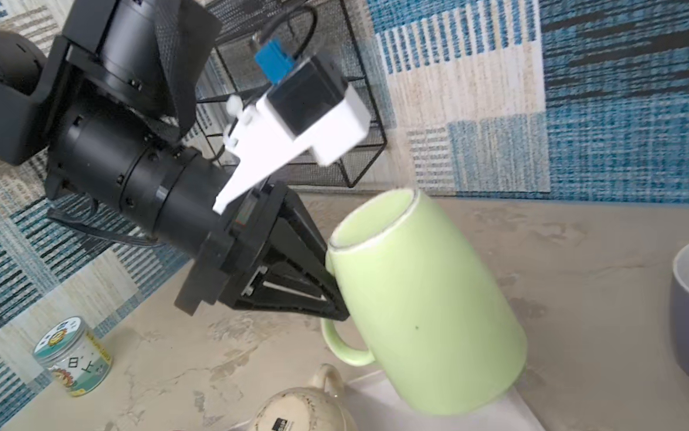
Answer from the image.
**What's the 3D distance the point at 413,363 to the point at 91,398? In mm, please. Format: JSON**
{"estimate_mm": 551}

**What's the 3D distance the point at 101,313 to the point at 292,420? In mm, please. Format: JSON**
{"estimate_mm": 615}

**What's the 3D distance the point at 370,293 to the point at 427,107? In mm, please. Format: JSON**
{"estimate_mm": 494}

**In this image, is the point at 427,107 over 300 millimetres away from the camera? Format: JSON**
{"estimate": true}

